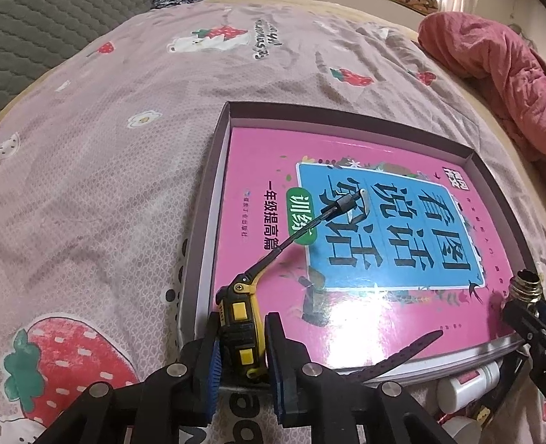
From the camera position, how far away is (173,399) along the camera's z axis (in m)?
0.058

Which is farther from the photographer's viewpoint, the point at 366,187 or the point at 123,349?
the point at 366,187

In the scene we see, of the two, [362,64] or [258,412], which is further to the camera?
[362,64]

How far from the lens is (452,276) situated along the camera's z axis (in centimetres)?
16.7

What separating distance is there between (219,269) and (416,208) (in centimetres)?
17.4

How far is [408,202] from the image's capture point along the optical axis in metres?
0.207

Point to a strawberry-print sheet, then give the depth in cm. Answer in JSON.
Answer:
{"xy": [91, 184], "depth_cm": 17.7}

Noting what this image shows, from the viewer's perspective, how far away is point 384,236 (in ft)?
0.593

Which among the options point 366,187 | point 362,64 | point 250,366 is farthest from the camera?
point 362,64

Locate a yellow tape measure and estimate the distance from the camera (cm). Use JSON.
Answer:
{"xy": [239, 323], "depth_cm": 9.2}

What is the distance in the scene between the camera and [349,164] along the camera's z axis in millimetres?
226

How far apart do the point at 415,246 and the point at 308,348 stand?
11.6cm

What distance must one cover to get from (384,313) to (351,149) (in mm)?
159

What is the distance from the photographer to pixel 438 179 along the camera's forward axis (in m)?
0.238

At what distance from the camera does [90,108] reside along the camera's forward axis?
240 millimetres

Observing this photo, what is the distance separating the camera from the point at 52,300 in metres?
0.121

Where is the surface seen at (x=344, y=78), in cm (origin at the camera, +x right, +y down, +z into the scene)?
(11.3, -22.1, 34.2)

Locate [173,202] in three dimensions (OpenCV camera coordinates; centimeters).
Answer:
(-7.3, -1.5, 18.0)

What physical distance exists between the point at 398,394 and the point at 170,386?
0.069 m
